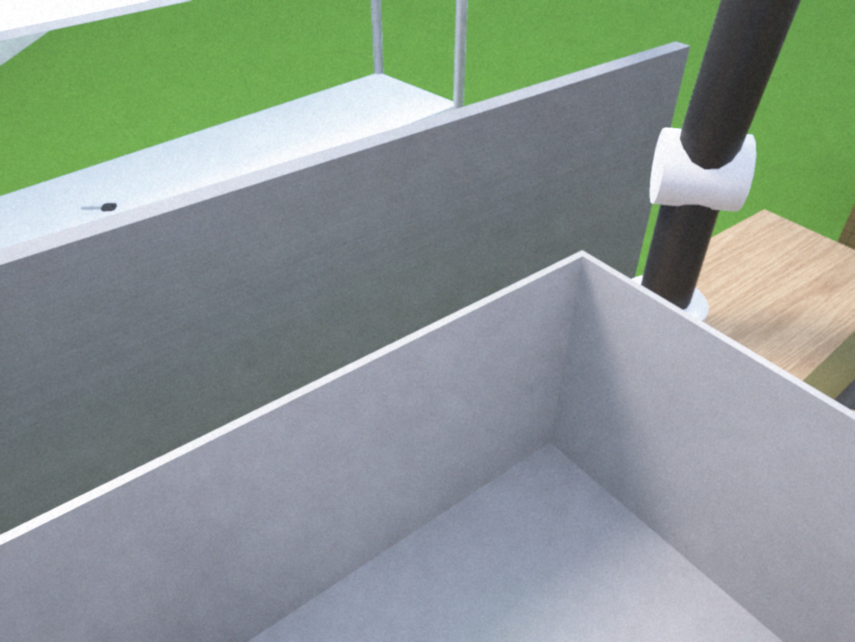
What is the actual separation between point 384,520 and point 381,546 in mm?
25

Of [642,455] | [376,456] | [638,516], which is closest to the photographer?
[376,456]

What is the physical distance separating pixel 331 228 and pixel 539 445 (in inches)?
10.31

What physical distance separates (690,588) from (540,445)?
0.445 ft

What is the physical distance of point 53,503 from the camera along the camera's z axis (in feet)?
1.90

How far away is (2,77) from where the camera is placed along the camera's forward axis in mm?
3058

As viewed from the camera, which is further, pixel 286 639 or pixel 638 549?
pixel 638 549

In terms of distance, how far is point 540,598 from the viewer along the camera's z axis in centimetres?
42.0

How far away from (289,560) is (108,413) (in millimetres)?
266

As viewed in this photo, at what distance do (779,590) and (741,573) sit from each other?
23 mm

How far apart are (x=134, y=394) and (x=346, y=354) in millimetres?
211

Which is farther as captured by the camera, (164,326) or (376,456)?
(164,326)

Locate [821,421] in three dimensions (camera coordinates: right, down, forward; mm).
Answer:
(184, 47, 323)

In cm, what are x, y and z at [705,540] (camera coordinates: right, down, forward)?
(16.9, 13.3, 41.9)

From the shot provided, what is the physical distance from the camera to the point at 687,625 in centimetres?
40.7

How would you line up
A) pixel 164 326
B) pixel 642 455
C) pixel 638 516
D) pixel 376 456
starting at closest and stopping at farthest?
pixel 376 456
pixel 642 455
pixel 638 516
pixel 164 326

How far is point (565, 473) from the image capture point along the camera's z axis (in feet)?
1.61

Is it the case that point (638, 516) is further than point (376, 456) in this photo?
Yes

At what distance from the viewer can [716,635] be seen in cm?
40.2

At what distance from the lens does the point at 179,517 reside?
0.31m

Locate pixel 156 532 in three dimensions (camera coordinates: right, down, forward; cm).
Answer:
(-12.1, 9.4, 30.7)

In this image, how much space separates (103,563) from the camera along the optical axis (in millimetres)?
297

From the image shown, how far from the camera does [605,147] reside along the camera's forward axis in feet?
2.62
